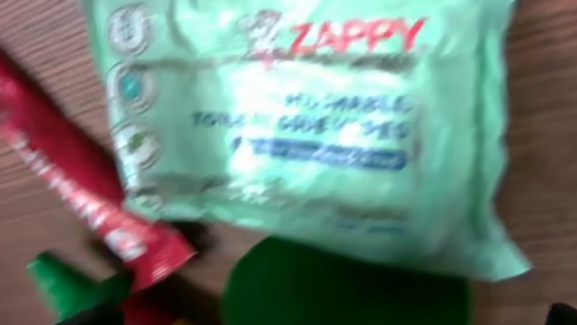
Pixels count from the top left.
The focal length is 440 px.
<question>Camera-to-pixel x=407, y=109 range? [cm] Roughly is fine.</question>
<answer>10 centimeters</answer>
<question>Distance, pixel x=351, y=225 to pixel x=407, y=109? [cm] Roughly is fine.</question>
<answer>3 centimeters</answer>
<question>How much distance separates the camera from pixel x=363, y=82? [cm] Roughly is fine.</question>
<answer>10 centimeters</answer>
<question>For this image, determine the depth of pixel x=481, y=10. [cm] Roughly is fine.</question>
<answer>9 centimeters</answer>
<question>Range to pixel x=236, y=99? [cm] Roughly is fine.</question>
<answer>12 centimeters</answer>
